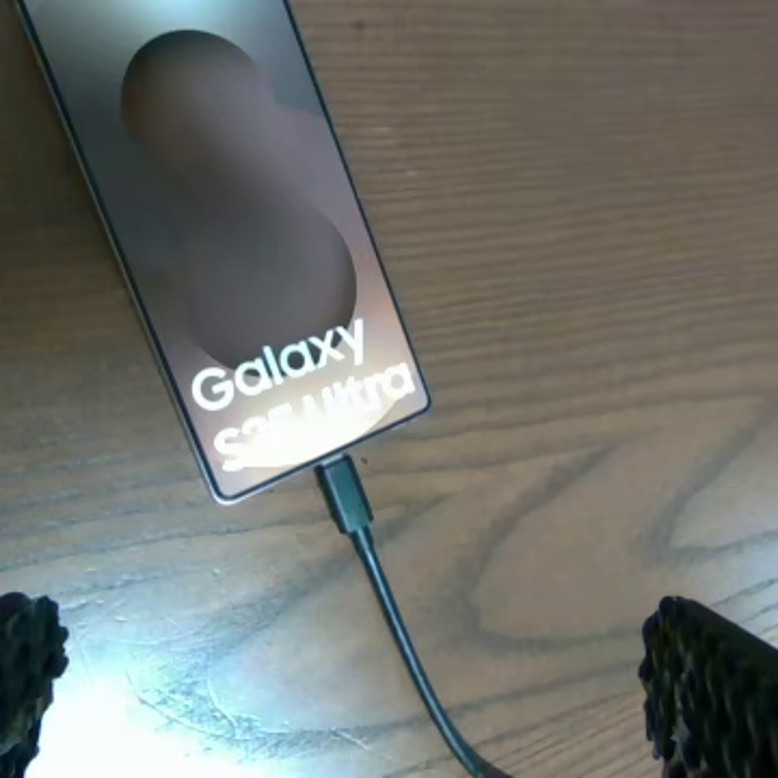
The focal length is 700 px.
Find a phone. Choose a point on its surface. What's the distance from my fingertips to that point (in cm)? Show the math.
Where the fingertips would meet: pixel (346, 639), depth: about 9.5 cm
Phone: pixel (182, 78), depth: about 20.4 cm
Ahead = object depth - fingertip depth = 20.4 - 9.5 = 10.9 cm
Right of the fingertips: about -4.9 cm
Down from the fingertips: about -12.5 cm
Distance = sqrt(ahead^2 + right^2 + down^2) = sqrt(10.9^2 + (-4.9)^2 + (-12.5)^2) = 17.3 cm
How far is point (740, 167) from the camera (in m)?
0.313
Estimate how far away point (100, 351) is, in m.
0.201
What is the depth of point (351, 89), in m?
0.237
